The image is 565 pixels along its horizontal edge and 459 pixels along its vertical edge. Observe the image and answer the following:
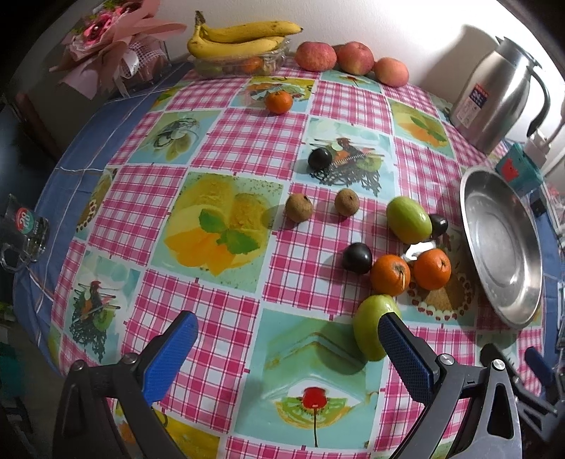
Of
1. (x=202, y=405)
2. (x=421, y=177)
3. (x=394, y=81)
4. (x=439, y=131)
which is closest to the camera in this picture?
(x=202, y=405)

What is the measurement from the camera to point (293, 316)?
0.176m

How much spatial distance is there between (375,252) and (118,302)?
26.7cm

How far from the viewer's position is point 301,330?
0.171 metres

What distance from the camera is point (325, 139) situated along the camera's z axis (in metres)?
0.245

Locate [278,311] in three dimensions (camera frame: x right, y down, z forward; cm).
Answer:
(-0.7, 5.3, 17.7)

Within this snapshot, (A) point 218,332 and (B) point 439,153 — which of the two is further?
(B) point 439,153

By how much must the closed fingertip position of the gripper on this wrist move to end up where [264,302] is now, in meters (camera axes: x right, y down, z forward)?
(-0.018, 0.010, 0.049)

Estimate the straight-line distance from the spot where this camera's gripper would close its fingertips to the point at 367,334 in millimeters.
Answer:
69

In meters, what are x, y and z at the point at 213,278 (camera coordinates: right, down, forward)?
(-0.065, 0.027, 0.186)

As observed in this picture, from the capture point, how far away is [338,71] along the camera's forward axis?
0.324 m

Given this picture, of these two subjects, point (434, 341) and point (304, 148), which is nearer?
point (434, 341)

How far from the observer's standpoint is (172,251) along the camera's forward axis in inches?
7.64

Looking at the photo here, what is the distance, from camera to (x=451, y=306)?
17.7 centimetres

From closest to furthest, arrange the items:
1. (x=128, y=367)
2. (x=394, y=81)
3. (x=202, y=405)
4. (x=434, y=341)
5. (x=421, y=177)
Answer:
(x=128, y=367) → (x=202, y=405) → (x=434, y=341) → (x=421, y=177) → (x=394, y=81)

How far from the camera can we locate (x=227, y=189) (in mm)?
217

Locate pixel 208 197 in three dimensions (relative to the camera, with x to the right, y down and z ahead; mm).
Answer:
(-82, -54, 214)

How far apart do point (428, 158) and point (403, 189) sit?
94mm

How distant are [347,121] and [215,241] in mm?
237

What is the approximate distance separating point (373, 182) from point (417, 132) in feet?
0.517

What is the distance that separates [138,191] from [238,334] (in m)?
0.212

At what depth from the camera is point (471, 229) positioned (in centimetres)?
20.6

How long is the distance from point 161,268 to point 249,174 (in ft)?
0.441

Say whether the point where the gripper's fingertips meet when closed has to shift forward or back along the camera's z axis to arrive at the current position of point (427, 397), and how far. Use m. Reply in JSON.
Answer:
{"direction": "back", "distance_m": 0.077}

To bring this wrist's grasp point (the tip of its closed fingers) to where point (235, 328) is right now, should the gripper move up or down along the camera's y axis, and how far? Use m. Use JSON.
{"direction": "down", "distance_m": 0.032}

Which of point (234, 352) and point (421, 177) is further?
point (421, 177)

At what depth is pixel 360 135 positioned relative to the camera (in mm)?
250
